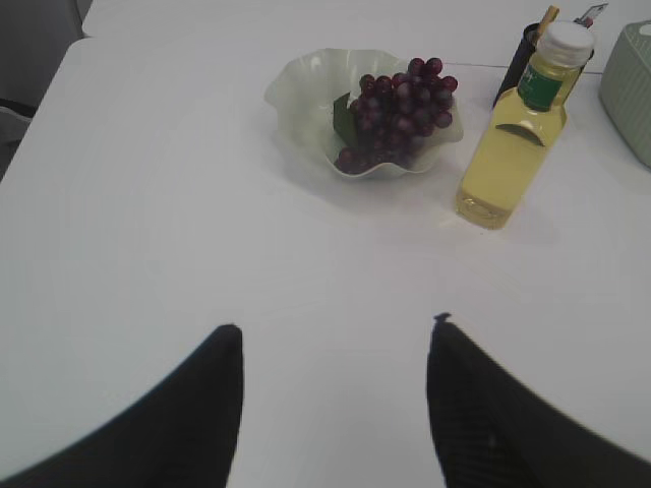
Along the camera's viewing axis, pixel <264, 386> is 39.2 centimeters out.
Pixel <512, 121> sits 42.9 centimeters from the camera.
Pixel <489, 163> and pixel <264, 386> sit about 28.7 centimeters from each other.
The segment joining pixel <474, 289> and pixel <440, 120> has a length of 17.7 centimeters.
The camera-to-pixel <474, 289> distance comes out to 47.2 centimeters.
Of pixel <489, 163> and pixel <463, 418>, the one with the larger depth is pixel <489, 163>.
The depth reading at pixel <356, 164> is 53.4 centimeters.
